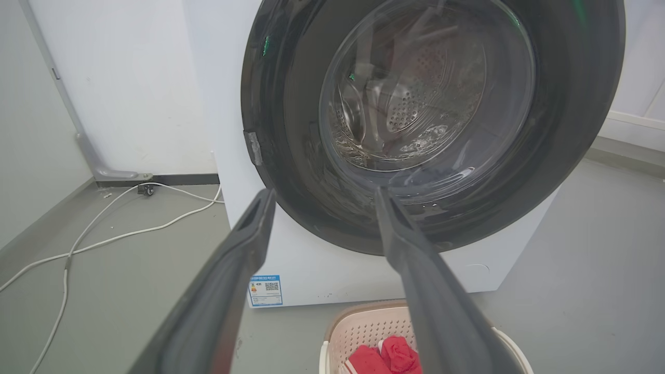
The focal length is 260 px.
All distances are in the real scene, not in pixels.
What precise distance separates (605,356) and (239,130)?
0.889m

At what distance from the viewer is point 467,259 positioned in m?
0.560

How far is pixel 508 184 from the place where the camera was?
16.12 inches

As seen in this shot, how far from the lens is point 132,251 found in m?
0.783

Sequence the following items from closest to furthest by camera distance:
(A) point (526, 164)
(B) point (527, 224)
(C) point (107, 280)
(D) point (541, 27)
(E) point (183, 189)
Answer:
(D) point (541, 27) → (A) point (526, 164) → (B) point (527, 224) → (C) point (107, 280) → (E) point (183, 189)

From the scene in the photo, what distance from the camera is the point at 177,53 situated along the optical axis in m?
0.824

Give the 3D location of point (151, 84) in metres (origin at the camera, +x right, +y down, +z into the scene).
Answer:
(-0.627, -0.332, 0.872)

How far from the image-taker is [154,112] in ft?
3.041

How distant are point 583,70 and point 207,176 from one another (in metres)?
1.168

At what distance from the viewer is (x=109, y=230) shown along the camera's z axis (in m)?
0.860

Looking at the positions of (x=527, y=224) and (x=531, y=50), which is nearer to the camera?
(x=531, y=50)

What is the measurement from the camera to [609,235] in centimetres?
83.2

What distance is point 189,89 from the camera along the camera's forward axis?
89.0 centimetres

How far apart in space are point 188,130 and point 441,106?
3.032 ft

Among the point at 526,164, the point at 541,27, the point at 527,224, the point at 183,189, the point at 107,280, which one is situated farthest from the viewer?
the point at 183,189

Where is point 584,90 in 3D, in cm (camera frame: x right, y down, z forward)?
(33.8, -11.8, 32.2)

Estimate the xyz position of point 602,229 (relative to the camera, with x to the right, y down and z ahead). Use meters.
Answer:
(0.967, 0.179, 0.857)

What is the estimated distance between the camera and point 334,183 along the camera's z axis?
0.405 metres

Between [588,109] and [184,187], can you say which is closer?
[588,109]

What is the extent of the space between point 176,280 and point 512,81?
0.877 metres

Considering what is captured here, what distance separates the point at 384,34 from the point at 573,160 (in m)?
0.339

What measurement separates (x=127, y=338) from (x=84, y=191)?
798mm

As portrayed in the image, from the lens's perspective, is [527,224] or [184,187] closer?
[527,224]
